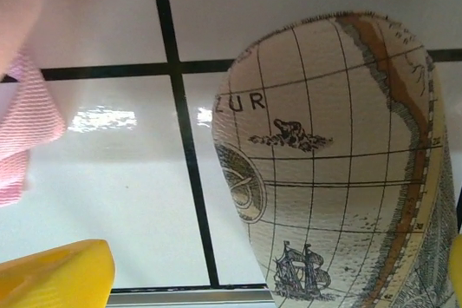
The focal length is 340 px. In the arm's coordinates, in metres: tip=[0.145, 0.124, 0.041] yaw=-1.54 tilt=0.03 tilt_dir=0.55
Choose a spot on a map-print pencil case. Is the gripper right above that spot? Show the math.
Map-print pencil case: pixel (341, 179)
Going straight down, the gripper lands at: (279, 255)
Gap right in the picture ≈ 0.016 m
Gap up in the picture ≈ 0.025 m
Picture right, in the arm's axes = (cos(yaw), sin(yaw)) = (cos(-1.54), sin(-1.54)) = (0.031, -1.000)
Picture up, in the arm's axes = (-sin(yaw), cos(yaw)) = (1.000, 0.031)
Move = gap right * picture right + gap up * picture up = 0.016 * (0.031, -1.000) + 0.025 * (1.000, 0.031) = (0.025, -0.015) m
Target = tip + move = (0.145, 0.124) + (0.025, -0.015) = (0.170, 0.109) m
Distance to move = sqrt(0.025^2 + (-0.015)^2) = 0.029 m
Lined up (within 0.02 m)? 0.029 >= 0.02, so no
